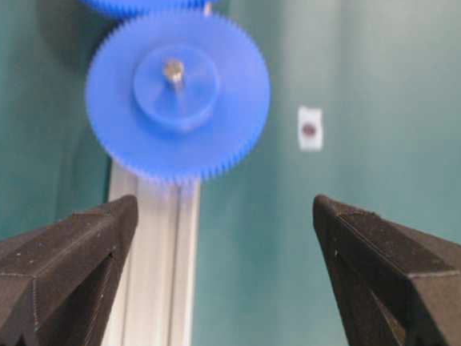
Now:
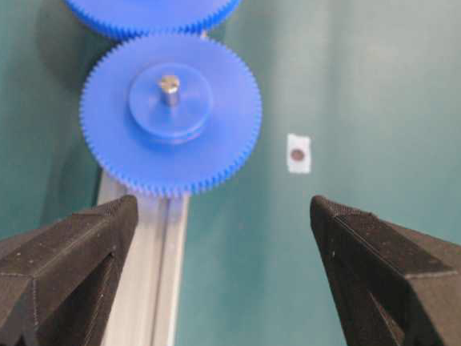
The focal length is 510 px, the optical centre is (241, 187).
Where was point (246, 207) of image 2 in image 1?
[259, 188]
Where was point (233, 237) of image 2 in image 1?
[246, 220]
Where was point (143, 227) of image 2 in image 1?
[156, 215]
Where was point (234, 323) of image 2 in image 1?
[250, 306]
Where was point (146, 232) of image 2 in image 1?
[159, 219]
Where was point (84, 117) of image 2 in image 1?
[90, 104]
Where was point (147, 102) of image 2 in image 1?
[152, 89]
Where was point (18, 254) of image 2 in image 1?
on the gripper
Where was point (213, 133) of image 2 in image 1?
[221, 117]
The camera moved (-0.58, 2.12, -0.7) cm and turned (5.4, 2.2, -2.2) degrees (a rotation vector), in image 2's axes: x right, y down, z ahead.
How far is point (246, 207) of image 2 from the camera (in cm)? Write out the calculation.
Match in image 1: (259, 188)
Lens distortion: small
With the camera's turn undone = (259, 188) rotated by (-5.4, -2.2, 2.2) degrees = (238, 237)
Parallax in y = 237 - 207 = 30 px
Pixels from centre = 237 - 187 = 50 px
Depth = (focal length * move down - pixels from centre * move ahead) / parallax = (510 * 2.12 - 50 * (-0.7)) / 30 = (1081.2 - (-35)) / 30 = 1116.2 / 30 = 37.2 cm
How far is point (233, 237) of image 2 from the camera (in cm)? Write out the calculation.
Match in image 1: (246, 220)
Lens distortion: small
With the camera's turn undone = (246, 220) rotated by (-5.4, -2.2, 2.2) degrees = (224, 269)
Parallax in y = 269 - 237 = 32 px
Pixels from centre = 269 - 187 = 82 px
Depth = (focal length * move down - pixels from centre * move ahead) / parallax = (510 * 2.12 - 82 * (-0.7)) / 32 = (1081.2 - (-57.4)) / 32 = 1138.6 / 32 = 35.6 cm
